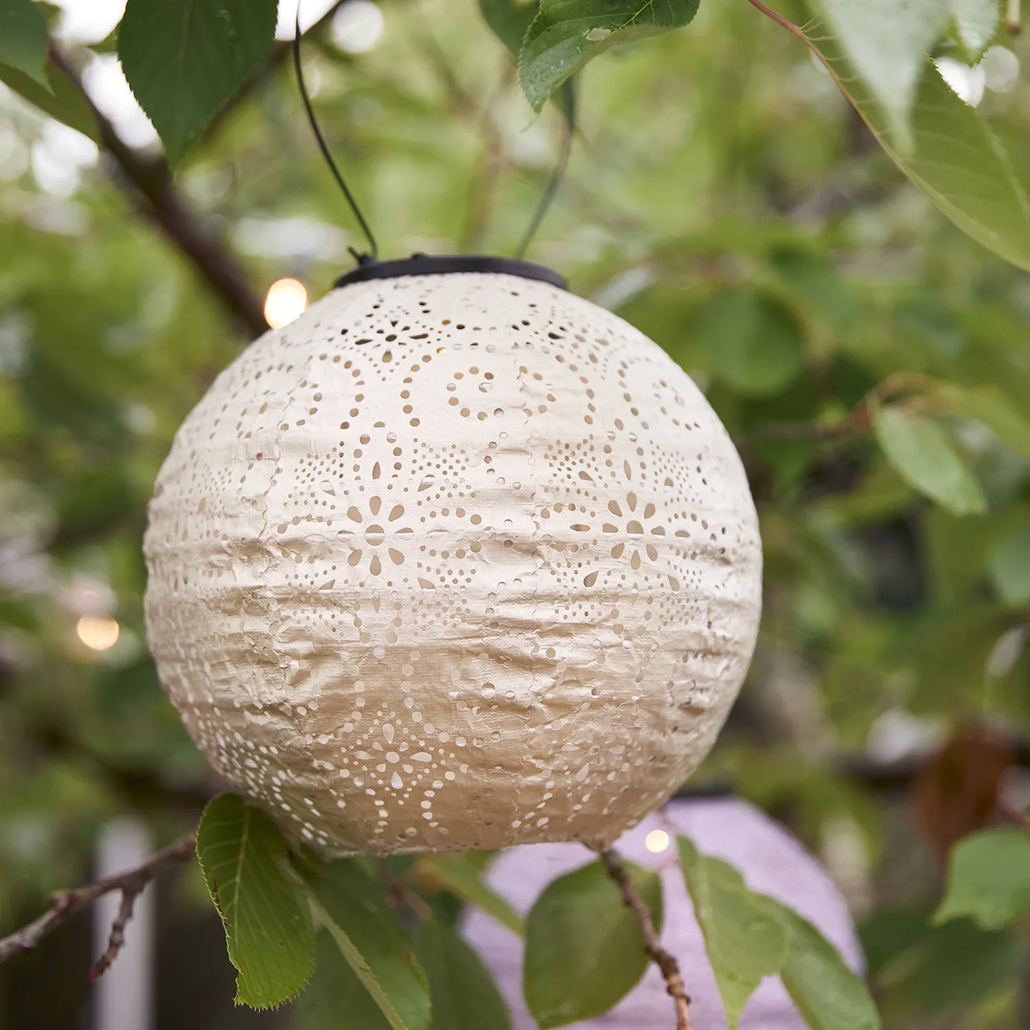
I need to know which is nearer the camera, the round lantern at <454, 566> or the hanging cord at <329, 156>.
the round lantern

Let me know the length of the black plastic lantern cap. (Unit: mm) No need to be exact.
72 millimetres

need width of the round lantern at <454, 566>
(Unit: mm) No need to be exact.
179 millimetres

